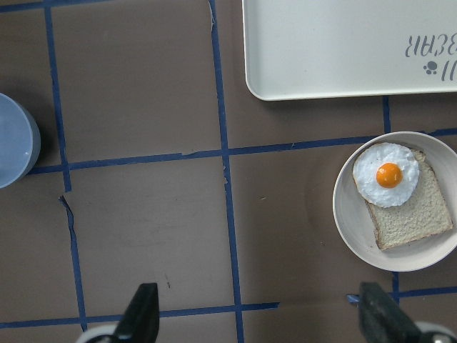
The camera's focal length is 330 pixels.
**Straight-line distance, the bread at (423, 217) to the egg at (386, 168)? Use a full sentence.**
The egg at (386, 168) lies at a distance from the bread at (423, 217) of about 0.094 meters.

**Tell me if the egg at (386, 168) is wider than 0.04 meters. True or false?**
true

